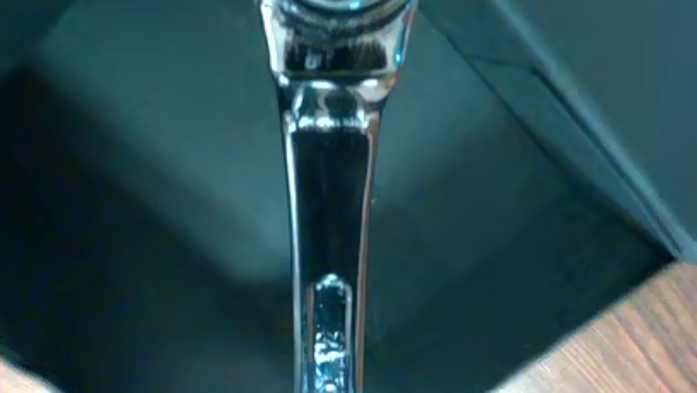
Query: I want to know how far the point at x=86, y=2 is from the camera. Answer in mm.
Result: 211 millimeters
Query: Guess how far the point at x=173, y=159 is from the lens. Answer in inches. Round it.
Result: 9 inches
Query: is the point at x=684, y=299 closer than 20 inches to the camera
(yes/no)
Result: yes
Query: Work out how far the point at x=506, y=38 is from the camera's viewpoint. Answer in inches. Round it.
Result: 6 inches
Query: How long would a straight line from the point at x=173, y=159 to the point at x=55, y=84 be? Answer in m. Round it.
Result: 0.05 meters
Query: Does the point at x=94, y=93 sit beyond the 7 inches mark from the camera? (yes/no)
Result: yes
